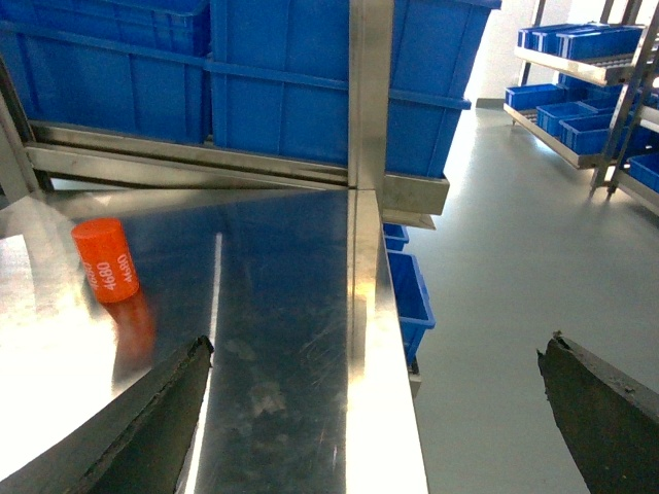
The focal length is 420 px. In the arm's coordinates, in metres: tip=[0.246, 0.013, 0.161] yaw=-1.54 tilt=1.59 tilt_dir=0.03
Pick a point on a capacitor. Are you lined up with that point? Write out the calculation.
Capacitor: at (106, 259)
Going straight down, the gripper lands: below the picture
Error right in the picture: about -0.251 m
Error up in the picture: about 0.294 m
Picture right, in the arm's axes = (cos(yaw), sin(yaw)) = (cos(-1.54), sin(-1.54)) = (0.031, -1.000)
Picture up, in the arm's axes = (-sin(yaw), cos(yaw)) = (1.000, 0.031)
Move = error right * picture right + error up * picture up = -0.251 * (0.031, -1.000) + 0.294 * (1.000, 0.031) = (0.286, 0.260) m
Goal = tip + move = (0.246, 0.013) + (0.286, 0.260) = (0.532, 0.273) m
Length of the move = sqrt(0.286^2 + 0.260^2) = 0.387 m
Lined up (within 0.02 m)? 0.387 >= 0.02, so no
